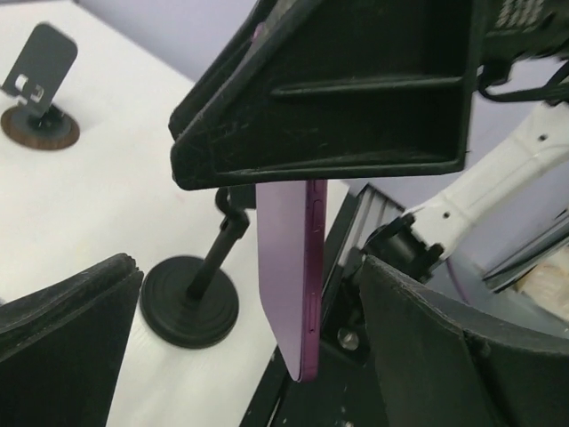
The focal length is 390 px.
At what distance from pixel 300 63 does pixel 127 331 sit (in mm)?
105

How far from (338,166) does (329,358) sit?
40.3 cm

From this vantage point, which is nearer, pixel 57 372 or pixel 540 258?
pixel 57 372

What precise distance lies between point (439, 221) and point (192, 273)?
0.290 metres

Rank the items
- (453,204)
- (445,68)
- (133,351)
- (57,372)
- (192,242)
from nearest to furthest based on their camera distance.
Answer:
(57,372) → (445,68) → (133,351) → (453,204) → (192,242)

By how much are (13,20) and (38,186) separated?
40.0 centimetres

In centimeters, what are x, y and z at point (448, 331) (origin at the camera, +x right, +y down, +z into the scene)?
(3.2, 2.3, 7.8)

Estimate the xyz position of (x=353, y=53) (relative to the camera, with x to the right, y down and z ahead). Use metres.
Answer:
(0.019, -0.044, 0.108)

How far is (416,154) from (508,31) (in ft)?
0.238

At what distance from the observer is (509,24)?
5.68 inches

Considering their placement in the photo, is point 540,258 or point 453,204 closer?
point 453,204

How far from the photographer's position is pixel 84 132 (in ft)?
1.747

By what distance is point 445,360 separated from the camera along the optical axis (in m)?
0.078

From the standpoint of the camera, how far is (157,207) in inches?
19.88

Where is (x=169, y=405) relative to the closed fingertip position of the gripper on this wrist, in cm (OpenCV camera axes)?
(-9.3, 16.0, 20.0)

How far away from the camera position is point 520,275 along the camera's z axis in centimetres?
74.2

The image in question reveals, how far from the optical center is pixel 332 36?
0.347 ft

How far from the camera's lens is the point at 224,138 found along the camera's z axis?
0.358 feet

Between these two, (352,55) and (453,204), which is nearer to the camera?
(352,55)

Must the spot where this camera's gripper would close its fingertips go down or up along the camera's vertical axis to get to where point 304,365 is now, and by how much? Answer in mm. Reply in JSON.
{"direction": "down", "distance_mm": 46}

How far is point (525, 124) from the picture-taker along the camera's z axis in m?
0.423

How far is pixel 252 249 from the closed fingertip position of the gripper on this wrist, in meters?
0.390

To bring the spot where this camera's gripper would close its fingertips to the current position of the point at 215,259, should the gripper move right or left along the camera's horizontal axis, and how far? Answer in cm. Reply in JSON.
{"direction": "left", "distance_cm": 5.3}

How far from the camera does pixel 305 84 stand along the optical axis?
10.9 cm

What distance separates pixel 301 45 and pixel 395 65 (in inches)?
1.08

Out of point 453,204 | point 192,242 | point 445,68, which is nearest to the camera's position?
point 445,68

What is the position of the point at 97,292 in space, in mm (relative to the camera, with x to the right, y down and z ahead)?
(-54, 23, 108)
